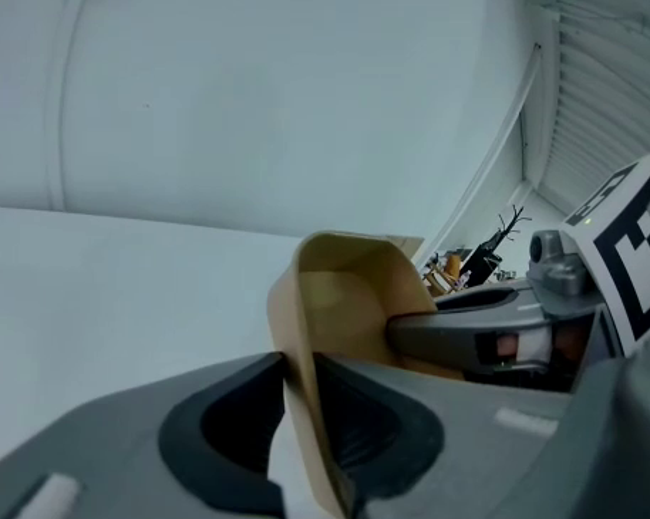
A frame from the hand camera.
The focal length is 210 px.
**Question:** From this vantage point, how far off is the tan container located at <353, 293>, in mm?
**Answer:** 157mm

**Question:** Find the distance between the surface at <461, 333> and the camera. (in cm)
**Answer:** 10.6cm

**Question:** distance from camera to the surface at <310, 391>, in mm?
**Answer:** 89mm

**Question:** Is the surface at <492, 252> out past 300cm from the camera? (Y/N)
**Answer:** N

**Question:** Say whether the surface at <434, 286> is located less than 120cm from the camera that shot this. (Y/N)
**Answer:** N

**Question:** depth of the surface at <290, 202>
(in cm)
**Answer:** 56.3cm

